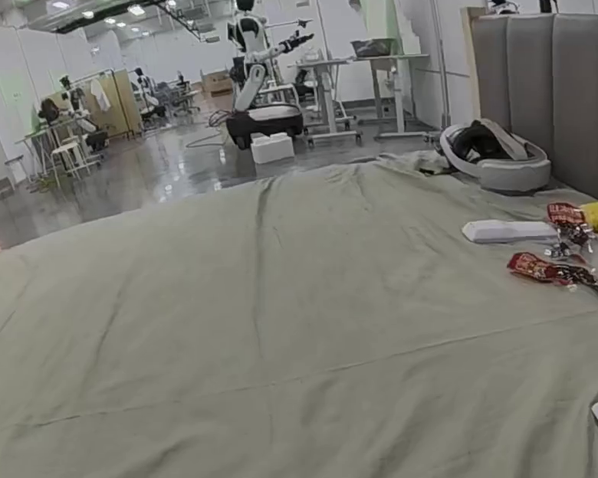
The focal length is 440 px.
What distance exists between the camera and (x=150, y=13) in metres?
6.47

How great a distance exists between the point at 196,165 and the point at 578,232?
12.739 feet

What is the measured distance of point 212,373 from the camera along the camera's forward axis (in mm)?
416

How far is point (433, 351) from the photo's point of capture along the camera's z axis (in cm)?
41.1

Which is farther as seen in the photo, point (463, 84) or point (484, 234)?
point (463, 84)

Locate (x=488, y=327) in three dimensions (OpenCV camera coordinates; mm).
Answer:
(203, 82, 436)

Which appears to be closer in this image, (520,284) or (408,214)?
(520,284)

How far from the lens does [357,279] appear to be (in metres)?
0.56

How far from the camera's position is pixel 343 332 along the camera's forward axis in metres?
0.46

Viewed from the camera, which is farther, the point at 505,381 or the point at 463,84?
the point at 463,84

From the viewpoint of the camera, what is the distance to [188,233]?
81.4cm

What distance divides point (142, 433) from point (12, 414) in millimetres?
185

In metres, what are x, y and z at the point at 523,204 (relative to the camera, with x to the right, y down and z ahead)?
(0.397, -0.082, 0.734)

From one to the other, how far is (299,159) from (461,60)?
4.900ft

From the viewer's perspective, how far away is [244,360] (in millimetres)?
430

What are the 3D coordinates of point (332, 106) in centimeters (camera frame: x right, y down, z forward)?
(34.7, -129.8, 423.5)

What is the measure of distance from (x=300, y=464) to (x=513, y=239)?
1.590 feet

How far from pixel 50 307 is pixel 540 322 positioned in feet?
2.27

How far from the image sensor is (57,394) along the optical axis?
0.41 m

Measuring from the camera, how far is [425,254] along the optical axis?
1.986ft

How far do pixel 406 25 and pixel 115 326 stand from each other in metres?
3.82

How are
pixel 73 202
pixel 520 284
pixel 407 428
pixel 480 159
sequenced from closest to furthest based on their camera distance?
pixel 407 428 < pixel 520 284 < pixel 480 159 < pixel 73 202

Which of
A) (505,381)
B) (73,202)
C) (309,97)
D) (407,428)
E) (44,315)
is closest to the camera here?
(407,428)
